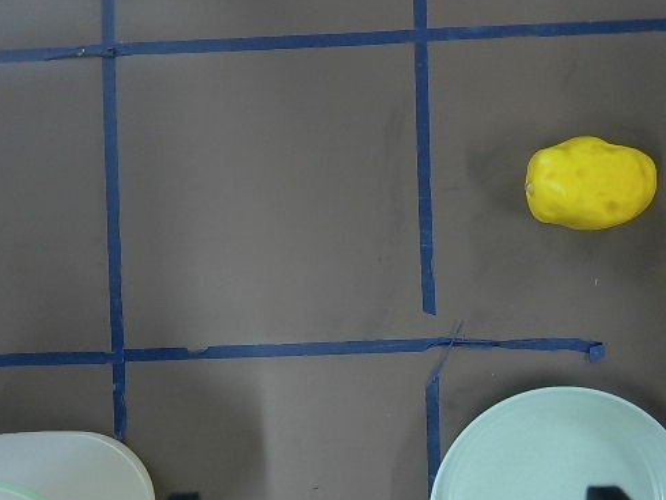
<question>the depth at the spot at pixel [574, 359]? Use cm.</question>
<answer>Approximately 48.0 cm</answer>
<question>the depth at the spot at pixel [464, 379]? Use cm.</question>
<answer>Approximately 48.4 cm</answer>
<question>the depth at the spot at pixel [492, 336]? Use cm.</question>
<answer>Approximately 48.3 cm</answer>
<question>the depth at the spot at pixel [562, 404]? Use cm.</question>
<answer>Approximately 46.8 cm</answer>
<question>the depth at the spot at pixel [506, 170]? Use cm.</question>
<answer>Approximately 48.4 cm</answer>
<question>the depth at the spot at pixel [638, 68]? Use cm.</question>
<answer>Approximately 48.0 cm</answer>
